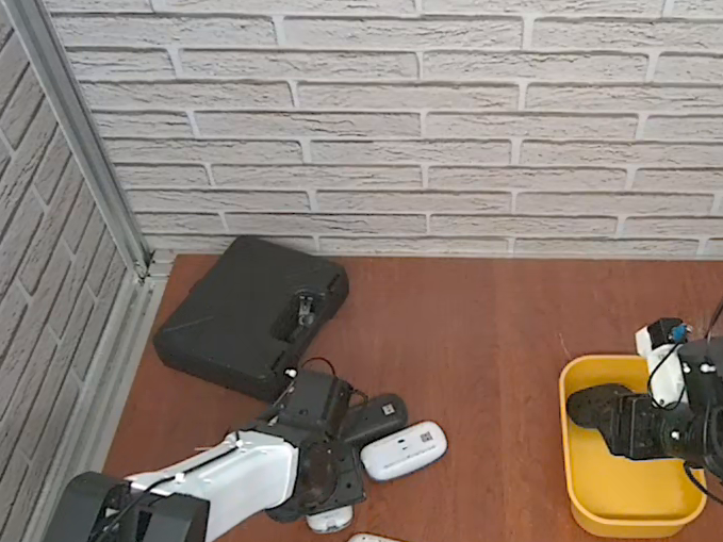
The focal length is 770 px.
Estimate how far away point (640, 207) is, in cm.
119.6
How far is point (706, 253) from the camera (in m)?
1.26
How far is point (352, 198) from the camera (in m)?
1.18
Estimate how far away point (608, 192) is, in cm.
117.4
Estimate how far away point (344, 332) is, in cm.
113.9
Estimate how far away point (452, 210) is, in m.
1.20
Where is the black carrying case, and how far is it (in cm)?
(243, 325), 107.0 cm
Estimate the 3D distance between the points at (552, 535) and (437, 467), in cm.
16.8
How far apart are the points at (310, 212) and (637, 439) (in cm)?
65.9
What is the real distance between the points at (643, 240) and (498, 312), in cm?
27.5
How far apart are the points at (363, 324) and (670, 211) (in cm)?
50.6
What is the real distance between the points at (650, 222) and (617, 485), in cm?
46.5
